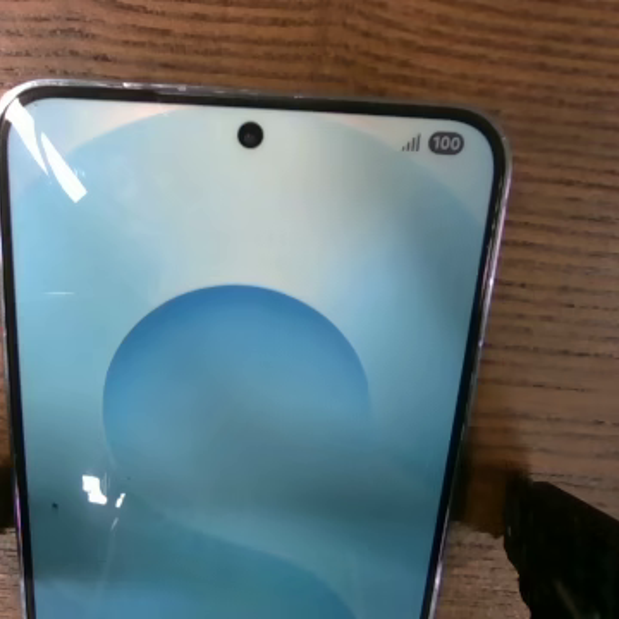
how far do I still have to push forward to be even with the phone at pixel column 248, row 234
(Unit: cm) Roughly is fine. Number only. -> 1
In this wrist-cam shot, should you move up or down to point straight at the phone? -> up
